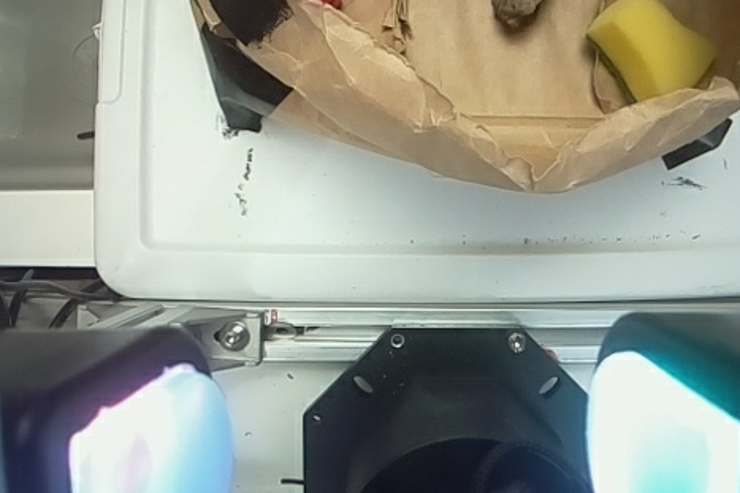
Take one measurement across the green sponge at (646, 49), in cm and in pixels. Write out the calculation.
Real span: about 3.6 cm
Edges: (617, 72), (682, 24)
Span in the image = sqrt((682 - 617)^2 + (72 - 24)^2) = 81 px
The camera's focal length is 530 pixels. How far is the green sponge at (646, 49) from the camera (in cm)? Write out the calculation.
Distance from the camera = focal length * real span / span in the image = 530 * 3.6 / 81 = 23.6 cm
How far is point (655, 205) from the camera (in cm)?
27.1
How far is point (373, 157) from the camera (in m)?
0.279
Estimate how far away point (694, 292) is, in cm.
26.7
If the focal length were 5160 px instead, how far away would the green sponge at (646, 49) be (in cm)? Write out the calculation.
Distance from the camera = focal length * real span / span in the image = 5160 * 3.6 / 81 = 229.3 cm
